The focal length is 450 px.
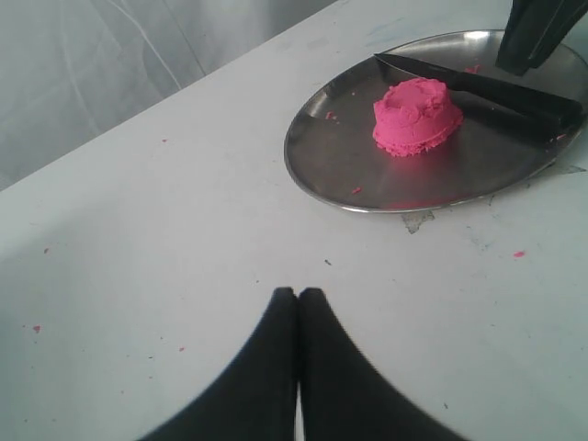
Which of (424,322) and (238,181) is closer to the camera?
(424,322)

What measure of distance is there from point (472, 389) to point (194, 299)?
213 mm

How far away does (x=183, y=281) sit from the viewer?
381mm

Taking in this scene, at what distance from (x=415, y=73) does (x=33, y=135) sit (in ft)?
2.14

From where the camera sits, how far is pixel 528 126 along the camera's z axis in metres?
0.35

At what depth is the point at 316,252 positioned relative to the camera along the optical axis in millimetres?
349

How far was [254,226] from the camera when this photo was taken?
1.312 ft

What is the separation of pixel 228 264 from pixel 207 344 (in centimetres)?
7.3

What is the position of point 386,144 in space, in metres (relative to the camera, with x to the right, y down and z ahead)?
(0.081, -0.048, 0.391)

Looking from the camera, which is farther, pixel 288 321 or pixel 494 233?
pixel 494 233

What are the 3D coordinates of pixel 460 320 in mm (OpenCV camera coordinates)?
(98, 70, 267)

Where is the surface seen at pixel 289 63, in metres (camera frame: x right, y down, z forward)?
(-0.004, -0.193, 0.643)

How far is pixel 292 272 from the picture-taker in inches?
13.51

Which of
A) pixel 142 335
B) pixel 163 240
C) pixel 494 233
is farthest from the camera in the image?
pixel 163 240

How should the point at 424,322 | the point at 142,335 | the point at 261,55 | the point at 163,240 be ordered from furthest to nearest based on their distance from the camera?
the point at 261,55 → the point at 163,240 → the point at 142,335 → the point at 424,322

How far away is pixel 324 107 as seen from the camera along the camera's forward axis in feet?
1.51

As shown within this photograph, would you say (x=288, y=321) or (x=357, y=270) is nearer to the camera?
(x=288, y=321)

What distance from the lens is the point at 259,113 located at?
22.08 inches

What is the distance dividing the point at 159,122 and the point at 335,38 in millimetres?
281

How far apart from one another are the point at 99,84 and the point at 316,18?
37.9cm

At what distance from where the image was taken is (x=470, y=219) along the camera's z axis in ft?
1.05

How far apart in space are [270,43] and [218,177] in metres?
0.35

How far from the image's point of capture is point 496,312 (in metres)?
0.26
